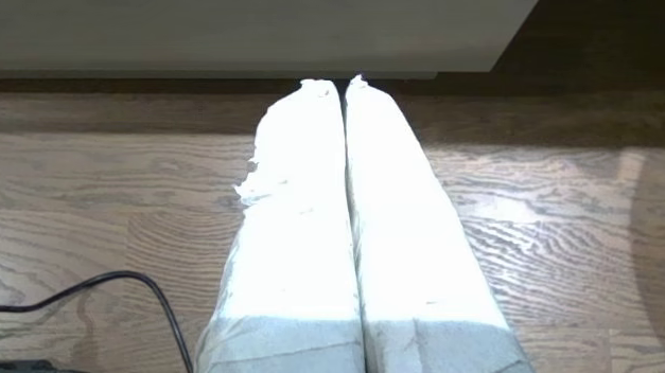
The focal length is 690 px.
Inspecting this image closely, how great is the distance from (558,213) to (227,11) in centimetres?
49.1

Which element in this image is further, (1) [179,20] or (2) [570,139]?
(2) [570,139]

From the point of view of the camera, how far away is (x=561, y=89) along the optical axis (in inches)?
36.36

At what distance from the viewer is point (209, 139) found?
90.0 cm

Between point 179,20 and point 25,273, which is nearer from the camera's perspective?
point 179,20

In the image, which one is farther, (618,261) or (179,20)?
(618,261)

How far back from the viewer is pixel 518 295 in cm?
86.1

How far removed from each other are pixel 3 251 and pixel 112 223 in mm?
145

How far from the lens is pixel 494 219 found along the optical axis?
882mm

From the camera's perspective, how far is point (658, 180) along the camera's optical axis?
0.902 m

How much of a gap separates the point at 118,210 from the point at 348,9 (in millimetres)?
414

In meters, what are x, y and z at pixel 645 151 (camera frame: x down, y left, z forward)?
(-0.047, -0.402, 0.909)

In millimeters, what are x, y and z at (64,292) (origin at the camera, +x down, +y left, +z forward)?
(135, 339, 849)

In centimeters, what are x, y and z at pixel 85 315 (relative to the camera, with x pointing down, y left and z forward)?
(16.1, 30.9, 84.5)

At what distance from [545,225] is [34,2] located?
64.9cm

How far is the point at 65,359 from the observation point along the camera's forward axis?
2.721 ft

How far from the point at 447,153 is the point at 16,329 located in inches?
23.21

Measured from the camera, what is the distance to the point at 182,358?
2.740ft

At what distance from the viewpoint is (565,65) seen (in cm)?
93.2

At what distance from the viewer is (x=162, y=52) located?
0.767m

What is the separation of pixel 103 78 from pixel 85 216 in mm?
191
